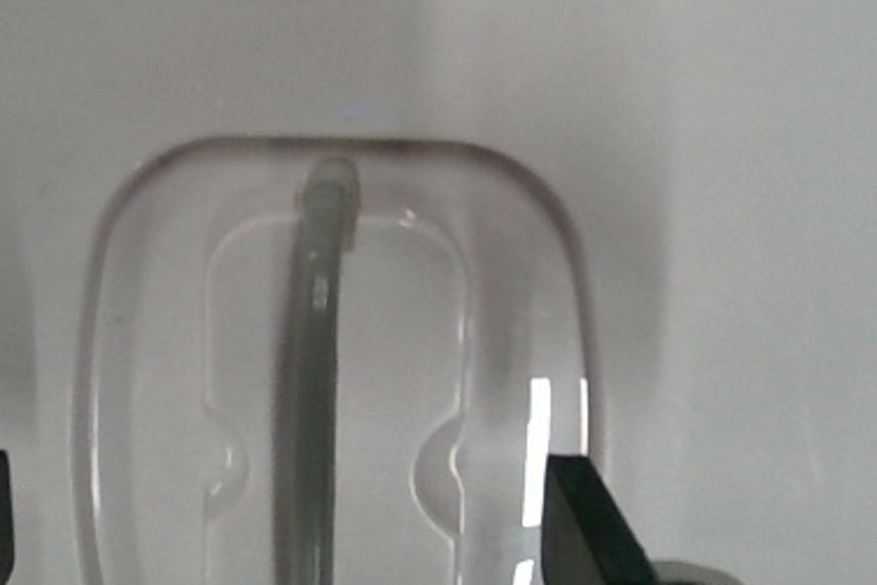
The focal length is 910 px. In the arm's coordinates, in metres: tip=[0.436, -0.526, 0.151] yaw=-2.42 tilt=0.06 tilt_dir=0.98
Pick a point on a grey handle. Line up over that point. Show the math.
Grey handle: pixel (311, 430)
Going straight down, the gripper lands at: (279, 492)
Error right in the picture ≈ 0.007 m
Error up in the picture ≈ 0.012 m
Picture right, in the arm's axes = (cos(yaw), sin(yaw)) = (cos(-2.42), sin(-2.42)) = (-0.751, -0.661)
Picture up, in the arm's axes = (-sin(yaw), cos(yaw)) = (0.661, -0.751)
Move = error right × picture right + error up × picture up = 0.007 × (-0.751, -0.661) + 0.012 × (0.661, -0.751) = (0.003, -0.014) m
Target = tip + move = (0.436, -0.526) + (0.003, -0.014) = (0.439, -0.540) m
Distance to move = √(0.003² + (-0.014)²) = 0.014 m
Lined up before moving (within 0.02 m)? 0.014 < 0.02, so yes
